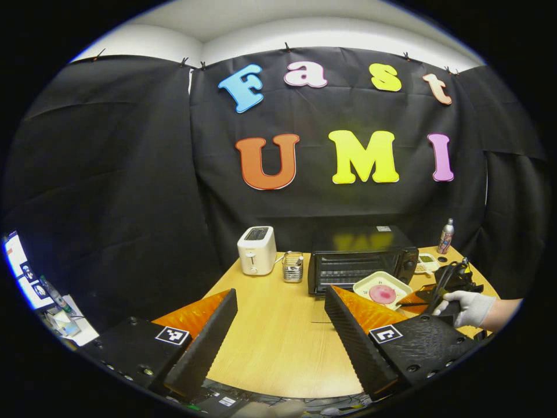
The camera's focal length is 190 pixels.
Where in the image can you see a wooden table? x=272, y=342
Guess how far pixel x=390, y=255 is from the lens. 423mm.
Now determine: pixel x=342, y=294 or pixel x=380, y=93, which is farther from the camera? Pixel x=380, y=93.
